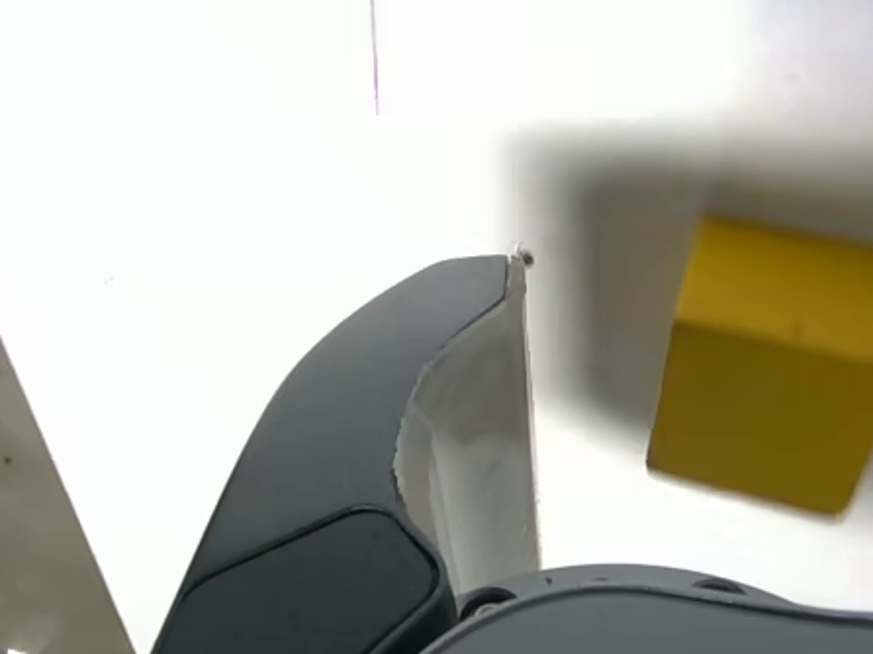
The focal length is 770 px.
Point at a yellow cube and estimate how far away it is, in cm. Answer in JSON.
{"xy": [785, 355], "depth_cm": 13.6}
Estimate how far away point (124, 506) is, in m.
0.336
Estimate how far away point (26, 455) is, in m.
1.947
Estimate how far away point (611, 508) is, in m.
0.233
